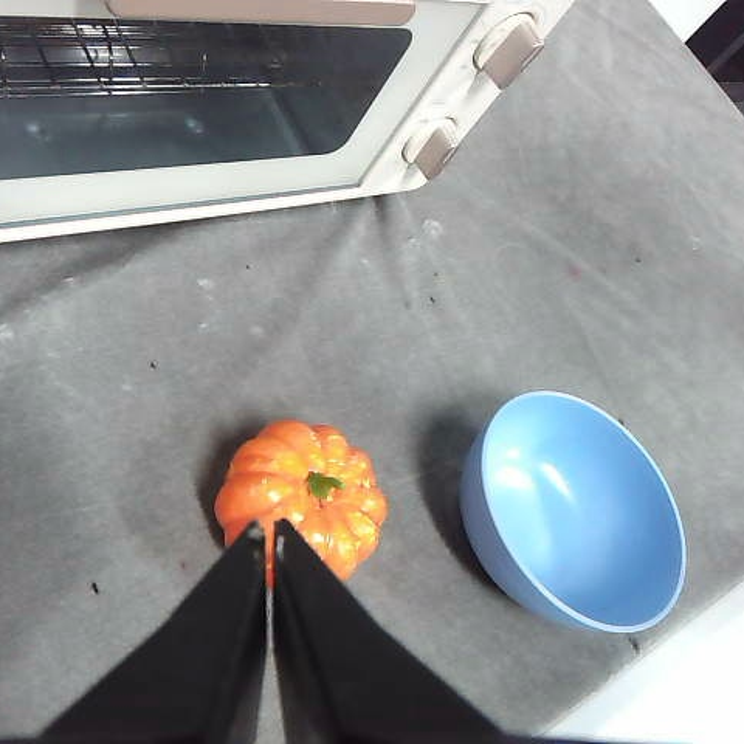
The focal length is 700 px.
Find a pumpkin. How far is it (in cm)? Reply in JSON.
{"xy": [301, 492], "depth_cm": 33.3}
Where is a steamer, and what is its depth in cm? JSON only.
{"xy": [135, 110], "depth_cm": 44.4}
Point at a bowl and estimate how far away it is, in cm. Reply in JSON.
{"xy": [571, 507], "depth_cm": 44.6}
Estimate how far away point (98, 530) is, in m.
0.335
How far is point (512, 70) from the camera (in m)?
0.390
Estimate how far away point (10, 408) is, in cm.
34.6
